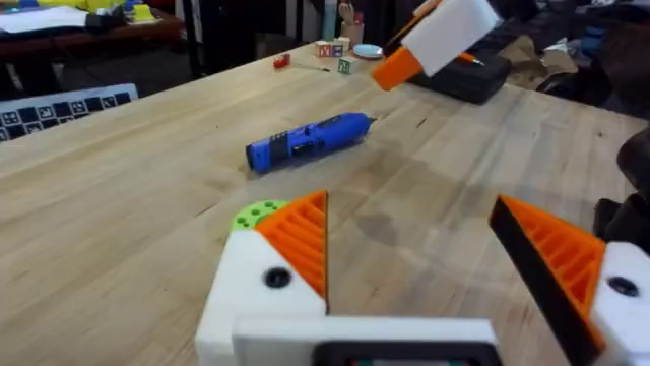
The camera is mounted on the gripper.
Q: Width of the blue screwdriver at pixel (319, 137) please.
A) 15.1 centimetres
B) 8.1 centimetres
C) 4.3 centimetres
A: C)
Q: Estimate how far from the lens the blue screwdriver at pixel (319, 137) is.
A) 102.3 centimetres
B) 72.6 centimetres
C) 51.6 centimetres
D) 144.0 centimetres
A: C)
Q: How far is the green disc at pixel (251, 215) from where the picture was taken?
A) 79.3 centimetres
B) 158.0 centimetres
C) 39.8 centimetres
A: C)
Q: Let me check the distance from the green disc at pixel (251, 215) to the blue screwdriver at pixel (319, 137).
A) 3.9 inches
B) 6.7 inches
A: B)
